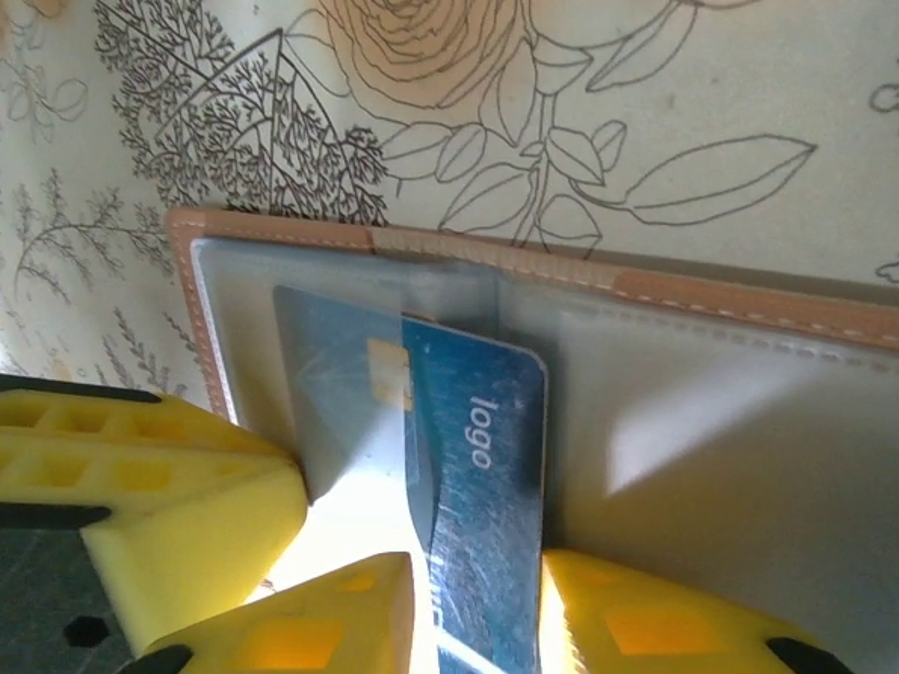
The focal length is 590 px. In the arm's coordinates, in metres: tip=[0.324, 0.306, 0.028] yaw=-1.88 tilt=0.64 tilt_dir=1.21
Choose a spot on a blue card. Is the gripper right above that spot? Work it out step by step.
Blue card: pixel (473, 431)
Spot straight below the gripper: (486, 566)
Error right in the image ≈ -0.003 m
Error up in the image ≈ 0.024 m
Image right, in the arm's axes = (cos(yaw), sin(yaw)) = (cos(-1.88), sin(-1.88)) = (-0.304, -0.953)
Image up, in the arm's axes = (-sin(yaw), cos(yaw)) = (0.953, -0.304)
Move = error right × image right + error up × image up = -0.003 × (-0.304, -0.953) + 0.024 × (0.953, -0.304) = (0.024, -0.004) m
Target = tip + move = (0.324, 0.306) + (0.024, -0.004) = (0.348, 0.302) m
Length of the move = √(0.024² + (-0.004)²) = 0.024 m
Lined up (within 0.02 m)? 0.024 ≥ 0.02, so no
